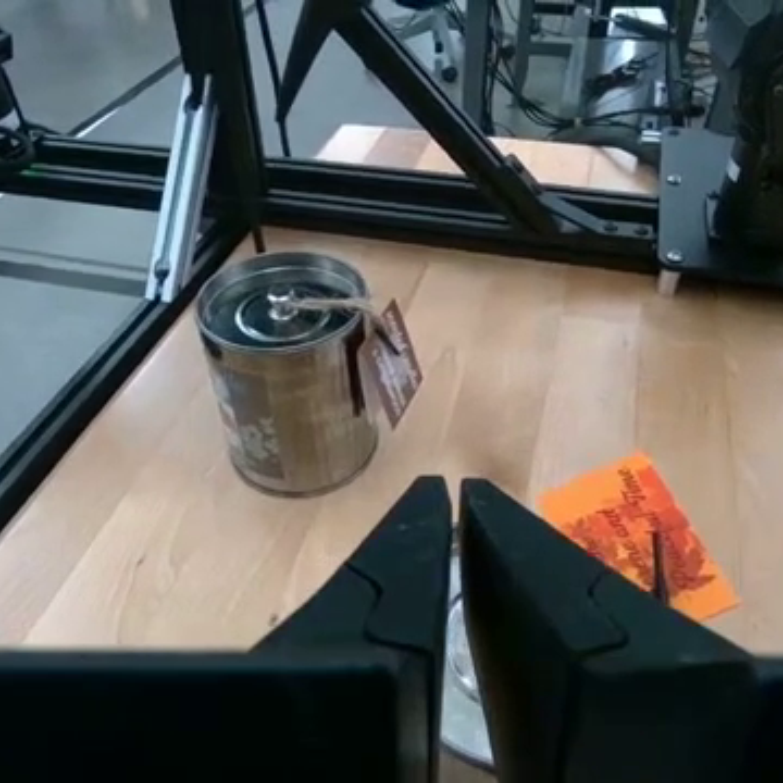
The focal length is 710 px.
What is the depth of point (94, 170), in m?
0.58
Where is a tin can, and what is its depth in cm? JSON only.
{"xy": [281, 346], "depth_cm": 28.5}
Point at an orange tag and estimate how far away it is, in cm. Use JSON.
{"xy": [616, 503], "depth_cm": 20.3}
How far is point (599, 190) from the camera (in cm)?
51.4
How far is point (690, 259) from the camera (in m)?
0.43
